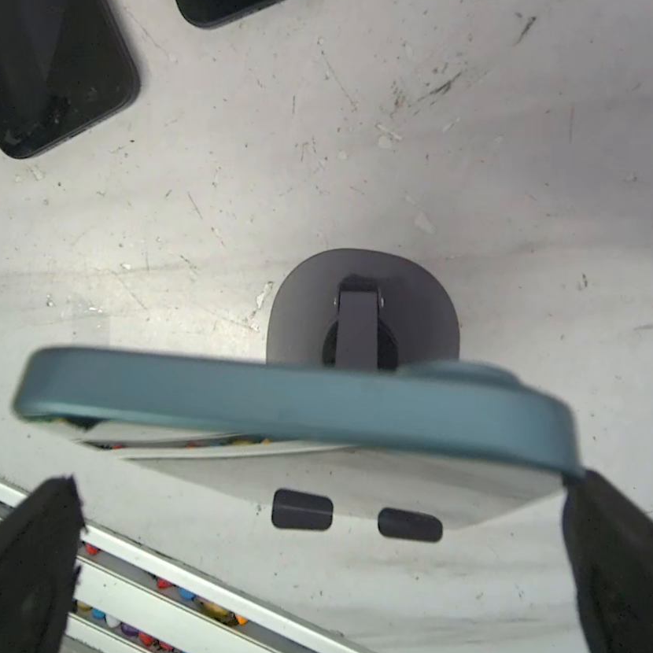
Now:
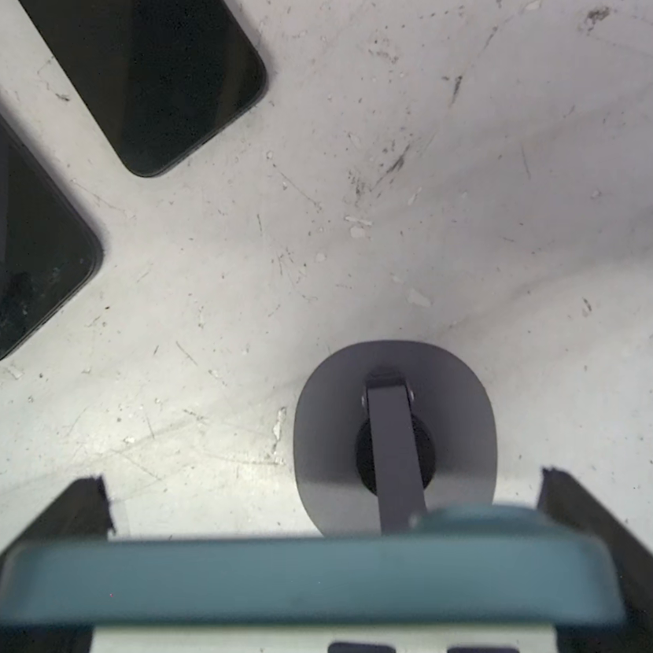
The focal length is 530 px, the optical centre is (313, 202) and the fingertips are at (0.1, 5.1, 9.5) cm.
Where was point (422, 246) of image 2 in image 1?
[443, 175]
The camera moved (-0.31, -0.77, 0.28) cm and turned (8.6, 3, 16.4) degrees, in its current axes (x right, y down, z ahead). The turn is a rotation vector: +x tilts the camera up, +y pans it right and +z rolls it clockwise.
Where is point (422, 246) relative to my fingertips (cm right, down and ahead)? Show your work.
Same point in image 1: (443, 175)
Lens distortion: small, but non-square pixels can throw off triangulation
Estimated depth ≈ 22.0 cm
Right of the camera = (x - centre x) * depth / focal length = (422 - 313) * 22.0 / 530 = 4.5 cm
Down from the camera = (y - centre y) * depth / focal length = (246 - 202) * 22.0 / 530 = 1.8 cm
Offset = (right, down, depth) - fingertips = (4.5, 1.8, 22.0) - (0.1, 5.1, 9.5) = (4.4, -3.3, 12.5) cm
Between the fingers? no
